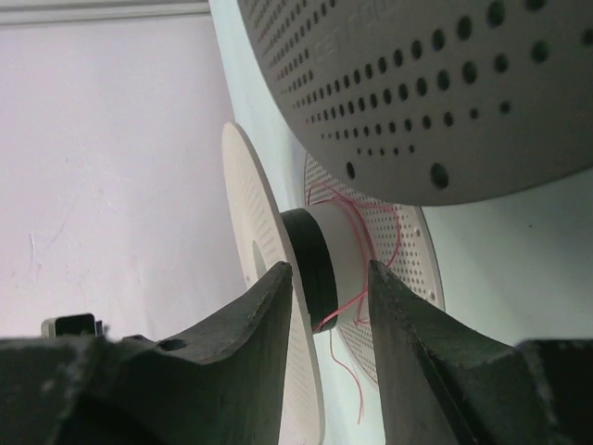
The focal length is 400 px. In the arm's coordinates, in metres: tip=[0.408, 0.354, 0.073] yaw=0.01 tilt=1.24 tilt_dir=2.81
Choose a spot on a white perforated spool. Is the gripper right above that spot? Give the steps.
White perforated spool: at (274, 246)
Spot straight below the gripper: (452, 242)
Error right in the picture: about -0.036 m
Error up in the picture: about -0.010 m
Picture right, in the arm's axes = (cos(yaw), sin(yaw)) = (cos(0.01), sin(0.01)) = (1.000, 0.010)
Picture up, in the arm's axes = (-sin(yaw), cos(yaw)) = (-0.010, 1.000)
Move = error right * picture right + error up * picture up = -0.036 * (1.000, 0.010) + (-0.010) * (-0.010, 1.000) = (-0.036, -0.010) m
New position = tip + move = (0.408, 0.354) + (-0.036, -0.010) = (0.372, 0.344) m
Distance to move = sqrt((-0.036)^2 + (-0.010)^2) = 0.037 m
Lined up (within 0.02 m)? 0.037 >= 0.02, so no
